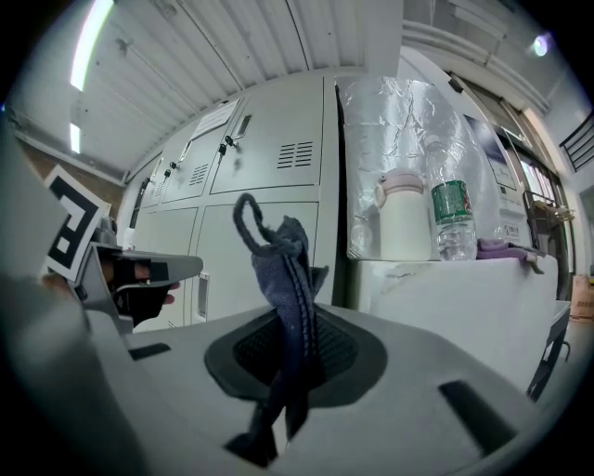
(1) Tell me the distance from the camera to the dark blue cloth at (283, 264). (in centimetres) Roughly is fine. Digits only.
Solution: 10
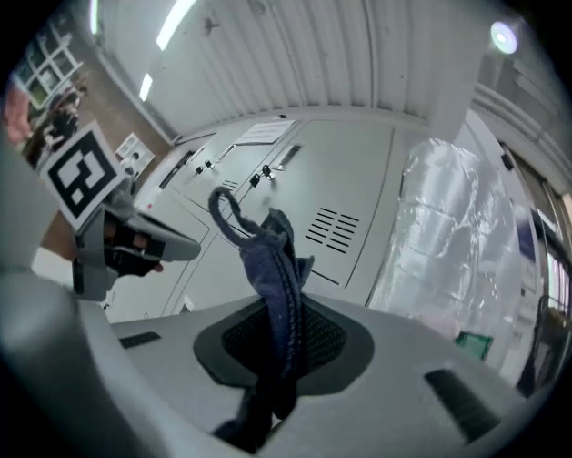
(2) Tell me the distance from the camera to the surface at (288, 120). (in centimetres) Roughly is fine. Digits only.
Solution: 42
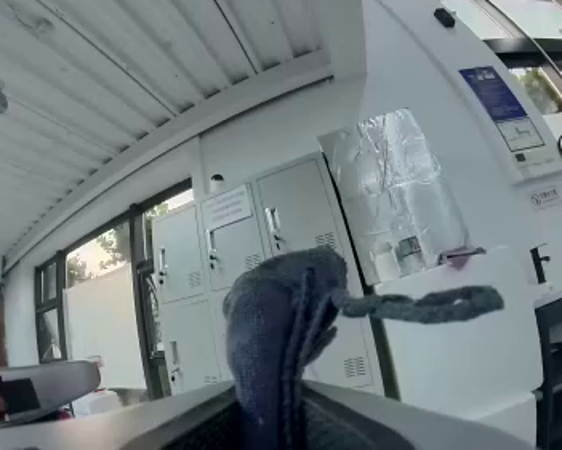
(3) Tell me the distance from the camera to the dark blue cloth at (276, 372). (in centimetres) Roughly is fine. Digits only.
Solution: 8
